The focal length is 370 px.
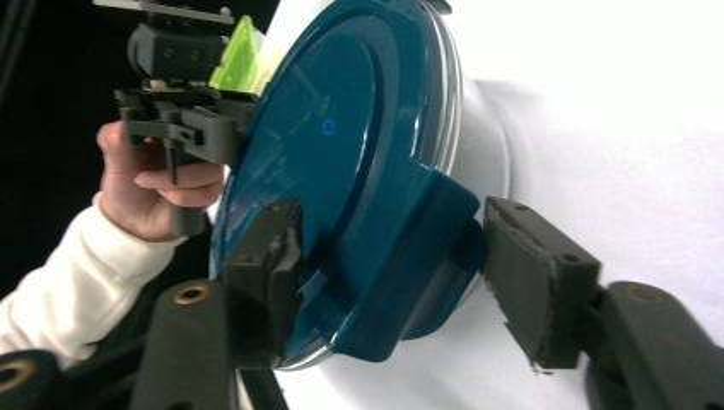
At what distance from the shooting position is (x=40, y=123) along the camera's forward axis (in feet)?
2.995

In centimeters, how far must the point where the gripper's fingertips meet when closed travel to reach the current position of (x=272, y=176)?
6.2

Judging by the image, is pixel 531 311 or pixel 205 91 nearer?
pixel 531 311

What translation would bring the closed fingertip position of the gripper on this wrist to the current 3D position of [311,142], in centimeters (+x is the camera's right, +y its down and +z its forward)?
(-2.7, -2.9, 2.1)

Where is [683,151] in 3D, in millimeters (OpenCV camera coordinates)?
(90, -15, 103)

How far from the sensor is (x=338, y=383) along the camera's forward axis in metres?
0.189

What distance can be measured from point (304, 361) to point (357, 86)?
0.268ft

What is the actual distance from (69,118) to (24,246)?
362 millimetres

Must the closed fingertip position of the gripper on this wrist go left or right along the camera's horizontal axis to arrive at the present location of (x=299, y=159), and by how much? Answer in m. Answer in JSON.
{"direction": "left", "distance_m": 0.031}

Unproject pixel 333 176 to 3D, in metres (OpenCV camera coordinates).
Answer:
(-0.007, -0.007, 0.098)

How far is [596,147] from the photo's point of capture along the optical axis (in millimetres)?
122

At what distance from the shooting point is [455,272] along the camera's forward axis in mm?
86

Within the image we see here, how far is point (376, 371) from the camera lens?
0.561ft

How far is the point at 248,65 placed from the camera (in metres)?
0.422

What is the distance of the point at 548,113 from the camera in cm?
13.9

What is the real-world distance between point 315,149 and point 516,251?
3.01 inches

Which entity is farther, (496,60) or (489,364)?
(496,60)

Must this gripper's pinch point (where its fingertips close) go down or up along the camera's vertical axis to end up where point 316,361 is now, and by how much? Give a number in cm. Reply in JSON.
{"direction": "down", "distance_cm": 3.2}

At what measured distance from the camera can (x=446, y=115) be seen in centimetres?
9.3

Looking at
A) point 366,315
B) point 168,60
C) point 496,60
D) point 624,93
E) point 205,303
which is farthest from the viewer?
point 168,60

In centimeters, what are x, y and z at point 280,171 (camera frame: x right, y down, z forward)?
(-3.2, -1.3, 14.6)

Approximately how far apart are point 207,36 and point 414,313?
26.0 cm

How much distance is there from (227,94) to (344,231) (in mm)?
221

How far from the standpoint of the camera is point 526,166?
141 millimetres

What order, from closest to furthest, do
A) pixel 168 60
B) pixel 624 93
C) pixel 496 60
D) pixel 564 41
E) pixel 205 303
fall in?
pixel 205 303
pixel 624 93
pixel 564 41
pixel 496 60
pixel 168 60

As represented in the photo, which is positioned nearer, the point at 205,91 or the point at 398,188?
the point at 398,188

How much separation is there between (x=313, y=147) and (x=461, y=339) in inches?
3.57
